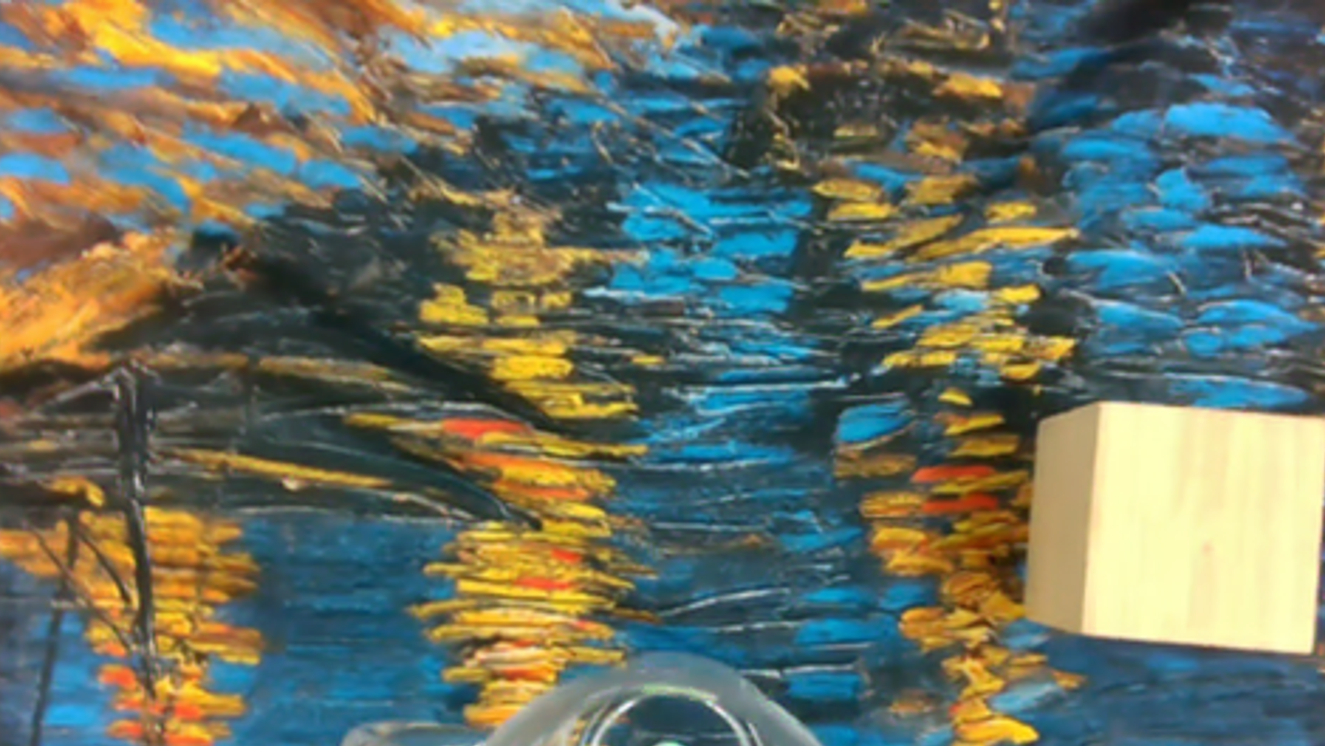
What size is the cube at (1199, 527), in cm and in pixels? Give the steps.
True size ≈ 7.5 cm
Opposite edges: (1033, 515), (1320, 536)
Apparent size = √((1320 - 1033)² + (536 - 515)²) = 288 px
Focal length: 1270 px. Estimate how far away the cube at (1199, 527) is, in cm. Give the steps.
Distance = focal length · true size / apparent size = 1270 · 7.5 / 288 = 33.1 cm
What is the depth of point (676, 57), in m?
0.39
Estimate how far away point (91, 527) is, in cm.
39.1
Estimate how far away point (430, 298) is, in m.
0.39
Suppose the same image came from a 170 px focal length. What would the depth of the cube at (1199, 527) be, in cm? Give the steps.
Distance = focal length · true size / apparent size = 170 · 7.5 / 288 = 4.4 cm
